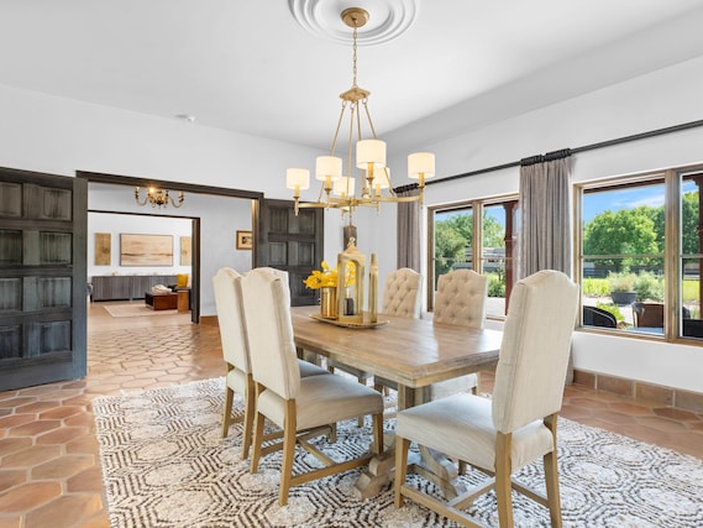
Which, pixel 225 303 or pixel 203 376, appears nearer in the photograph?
pixel 225 303

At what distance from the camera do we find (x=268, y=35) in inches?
112

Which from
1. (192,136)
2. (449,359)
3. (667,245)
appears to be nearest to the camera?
(449,359)

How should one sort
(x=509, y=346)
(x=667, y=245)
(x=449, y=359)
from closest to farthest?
(x=509, y=346) → (x=449, y=359) → (x=667, y=245)

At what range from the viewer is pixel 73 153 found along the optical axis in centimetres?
417

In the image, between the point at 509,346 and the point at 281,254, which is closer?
the point at 509,346

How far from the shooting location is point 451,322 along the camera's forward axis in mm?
3032

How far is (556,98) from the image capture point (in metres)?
3.80

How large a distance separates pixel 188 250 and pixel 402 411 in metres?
12.2

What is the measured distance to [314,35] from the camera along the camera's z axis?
2820 mm

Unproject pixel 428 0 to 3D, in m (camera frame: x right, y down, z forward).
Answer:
(0.46, -1.56, 2.42)

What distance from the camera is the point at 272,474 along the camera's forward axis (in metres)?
2.22

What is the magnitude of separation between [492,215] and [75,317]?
179 inches

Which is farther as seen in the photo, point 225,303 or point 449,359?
point 225,303

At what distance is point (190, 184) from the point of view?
4840 millimetres

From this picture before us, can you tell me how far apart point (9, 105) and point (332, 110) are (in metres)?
2.95

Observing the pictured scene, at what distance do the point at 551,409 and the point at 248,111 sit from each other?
3.98 m

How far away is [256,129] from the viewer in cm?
500

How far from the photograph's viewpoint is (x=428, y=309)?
550 centimetres

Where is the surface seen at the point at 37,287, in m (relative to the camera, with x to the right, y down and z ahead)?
(-2.90, 0.22, 3.93)

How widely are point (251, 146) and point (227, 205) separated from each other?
12.7 ft

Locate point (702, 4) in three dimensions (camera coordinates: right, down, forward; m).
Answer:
(2.10, -1.55, 2.36)

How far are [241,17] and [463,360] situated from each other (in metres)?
2.49
